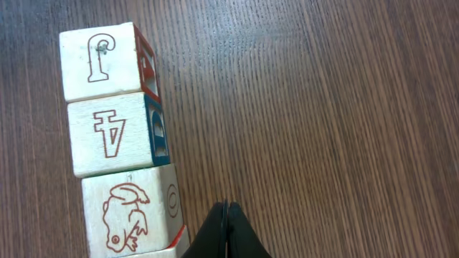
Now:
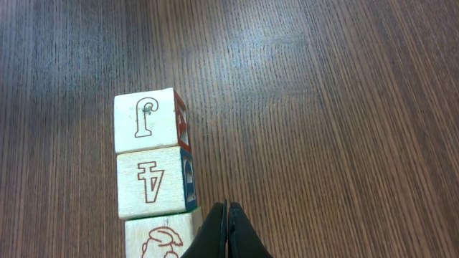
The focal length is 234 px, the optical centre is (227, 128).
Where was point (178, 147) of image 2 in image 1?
[141, 93]
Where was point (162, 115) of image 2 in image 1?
[120, 55]
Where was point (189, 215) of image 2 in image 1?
[156, 169]
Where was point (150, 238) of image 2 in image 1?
[111, 196]
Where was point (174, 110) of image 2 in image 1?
[135, 49]
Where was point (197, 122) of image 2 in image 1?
[168, 71]
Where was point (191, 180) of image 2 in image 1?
[161, 135]
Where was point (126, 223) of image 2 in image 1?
[83, 181]
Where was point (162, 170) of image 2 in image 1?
[123, 120]
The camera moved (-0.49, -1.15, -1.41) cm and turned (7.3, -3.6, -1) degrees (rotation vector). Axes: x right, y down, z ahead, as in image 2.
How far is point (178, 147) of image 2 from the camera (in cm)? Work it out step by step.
Match in image 1: (141, 93)
Lens distortion: small
With the camera's turn undone = (141, 93) rotated by (-7.3, 3.6, 1) degrees = (159, 122)
Shift in y = 122 - 147 = -25 px
Pixels from centre = 122 - 128 = -6 px
Depth = (focal length · move down - pixels from centre · move ahead) / shift = (234 · (-1.15) - (-6) · (-1.41)) / (-25) = (-269.1 - 8.46) / (-25) = -277.56 / (-25) = 11.1 cm
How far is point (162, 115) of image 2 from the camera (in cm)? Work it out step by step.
Match in image 1: (120, 55)
Lens distortion: small
With the camera's turn undone = (120, 55) rotated by (-7.3, 3.6, 1) degrees = (141, 86)
Shift in y = 86 - 115 = -29 px
Pixels from centre = 86 - 128 = -42 px
Depth = (focal length · move down - pixels from centre · move ahead) / shift = (234 · (-1.15) - (-42) · (-1.41)) / (-29) = (-269.1 - 59.22) / (-29) = -328.32 / (-29) = 11.3 cm
